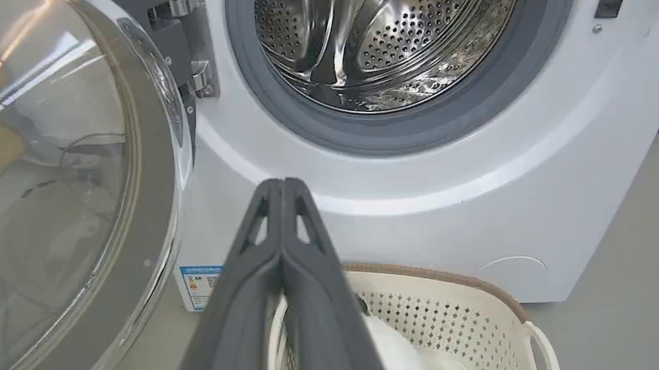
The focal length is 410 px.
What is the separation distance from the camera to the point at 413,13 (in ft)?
2.498

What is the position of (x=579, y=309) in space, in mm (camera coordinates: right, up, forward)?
(409, -205, 712)

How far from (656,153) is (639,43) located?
31.50 inches

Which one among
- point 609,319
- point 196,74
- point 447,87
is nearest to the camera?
point 196,74

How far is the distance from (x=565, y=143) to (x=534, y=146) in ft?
0.105

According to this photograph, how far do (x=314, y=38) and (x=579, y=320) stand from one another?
2.184 feet

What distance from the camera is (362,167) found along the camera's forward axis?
1.707 ft

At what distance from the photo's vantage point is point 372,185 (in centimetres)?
53.7

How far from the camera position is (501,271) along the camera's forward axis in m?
0.629

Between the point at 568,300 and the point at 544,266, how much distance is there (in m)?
0.151

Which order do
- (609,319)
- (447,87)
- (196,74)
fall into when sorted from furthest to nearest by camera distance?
(609,319) > (447,87) > (196,74)

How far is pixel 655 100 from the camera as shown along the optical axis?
460 mm

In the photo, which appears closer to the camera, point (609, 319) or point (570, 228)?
point (570, 228)

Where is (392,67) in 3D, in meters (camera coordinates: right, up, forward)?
(0.124, 0.235, 0.820)

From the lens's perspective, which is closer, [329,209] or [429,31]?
[329,209]

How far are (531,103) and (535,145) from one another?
0.189 feet

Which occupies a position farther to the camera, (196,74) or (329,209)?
(329,209)

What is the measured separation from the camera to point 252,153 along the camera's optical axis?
1.634ft

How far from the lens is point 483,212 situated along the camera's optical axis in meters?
0.551

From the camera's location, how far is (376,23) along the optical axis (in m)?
0.778

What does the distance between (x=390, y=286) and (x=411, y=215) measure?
0.376 ft

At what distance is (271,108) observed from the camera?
0.461 m

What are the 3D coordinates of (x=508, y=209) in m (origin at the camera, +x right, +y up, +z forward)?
(0.228, -0.031, 0.550)
